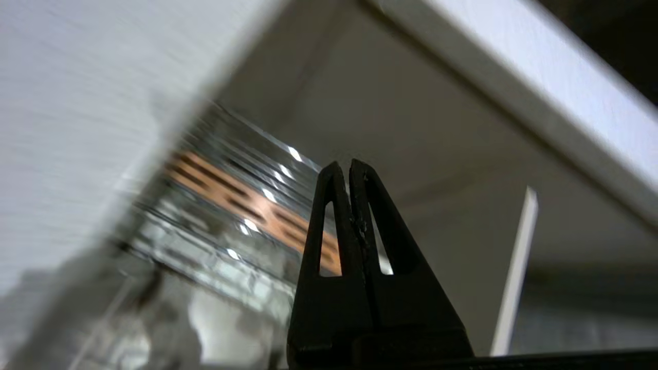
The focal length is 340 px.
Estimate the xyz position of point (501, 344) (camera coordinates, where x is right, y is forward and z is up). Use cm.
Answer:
(18.2, 34.1, -15.8)

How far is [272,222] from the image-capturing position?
517 millimetres

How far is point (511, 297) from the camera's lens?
36.3cm

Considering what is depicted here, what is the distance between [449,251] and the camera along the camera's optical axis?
49.4cm

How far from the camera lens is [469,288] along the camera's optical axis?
41.4 cm

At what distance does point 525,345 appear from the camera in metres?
0.903

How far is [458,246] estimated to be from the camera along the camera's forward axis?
1.580 feet

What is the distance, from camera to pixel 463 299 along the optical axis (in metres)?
0.412

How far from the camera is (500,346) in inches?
13.38

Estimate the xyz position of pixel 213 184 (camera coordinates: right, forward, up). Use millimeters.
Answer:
(-167, 500, 9)

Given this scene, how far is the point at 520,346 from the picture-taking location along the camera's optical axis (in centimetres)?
91.7
